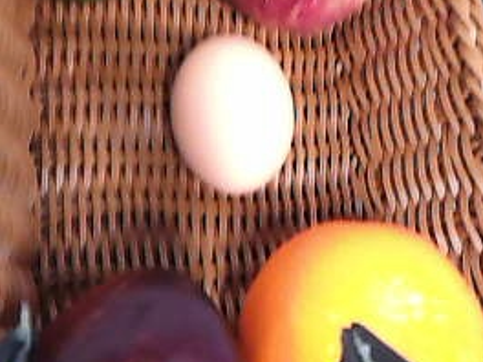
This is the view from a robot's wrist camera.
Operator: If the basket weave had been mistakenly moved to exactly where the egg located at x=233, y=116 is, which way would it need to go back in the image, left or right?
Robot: Left
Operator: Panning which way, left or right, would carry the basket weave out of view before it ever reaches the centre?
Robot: Right
